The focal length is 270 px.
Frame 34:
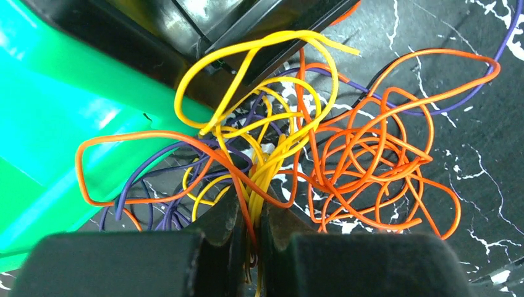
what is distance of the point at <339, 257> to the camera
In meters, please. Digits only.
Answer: 0.032
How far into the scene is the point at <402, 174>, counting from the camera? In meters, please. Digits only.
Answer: 0.134
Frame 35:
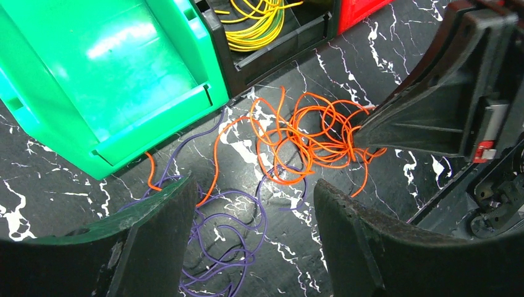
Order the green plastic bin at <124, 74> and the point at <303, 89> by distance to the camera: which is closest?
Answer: green plastic bin at <124, 74>
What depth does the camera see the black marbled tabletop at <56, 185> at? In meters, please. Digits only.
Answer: 0.219
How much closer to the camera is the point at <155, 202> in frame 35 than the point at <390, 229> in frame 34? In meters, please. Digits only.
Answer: 0.057
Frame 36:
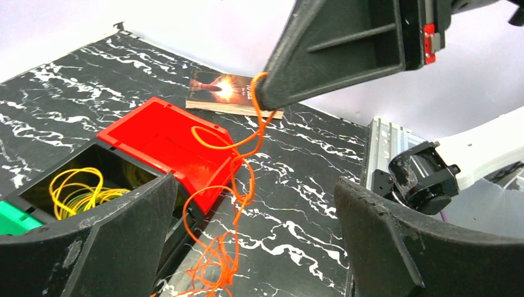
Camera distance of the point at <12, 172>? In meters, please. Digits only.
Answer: 0.386
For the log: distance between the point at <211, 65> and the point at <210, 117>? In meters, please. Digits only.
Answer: 0.254
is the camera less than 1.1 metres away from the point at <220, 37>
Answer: yes
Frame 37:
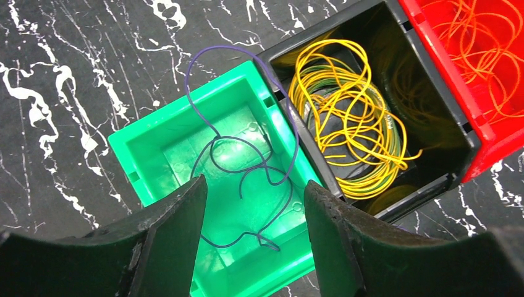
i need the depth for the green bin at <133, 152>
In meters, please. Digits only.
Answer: 0.195
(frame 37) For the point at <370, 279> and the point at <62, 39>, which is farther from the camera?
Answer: point at <62, 39>
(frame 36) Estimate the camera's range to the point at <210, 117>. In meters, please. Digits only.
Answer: 0.558
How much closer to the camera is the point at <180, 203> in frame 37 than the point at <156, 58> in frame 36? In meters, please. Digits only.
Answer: 0.566
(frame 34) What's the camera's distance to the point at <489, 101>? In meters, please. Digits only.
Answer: 0.137
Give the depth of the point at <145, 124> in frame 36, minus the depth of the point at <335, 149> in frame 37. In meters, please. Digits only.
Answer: 0.171
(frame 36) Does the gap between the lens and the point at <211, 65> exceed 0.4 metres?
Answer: yes
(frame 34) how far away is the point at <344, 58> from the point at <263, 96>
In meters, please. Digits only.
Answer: 0.042
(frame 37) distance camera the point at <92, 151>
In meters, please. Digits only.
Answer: 0.270
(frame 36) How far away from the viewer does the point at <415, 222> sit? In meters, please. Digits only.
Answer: 0.083
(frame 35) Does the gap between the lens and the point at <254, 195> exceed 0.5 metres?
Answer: no
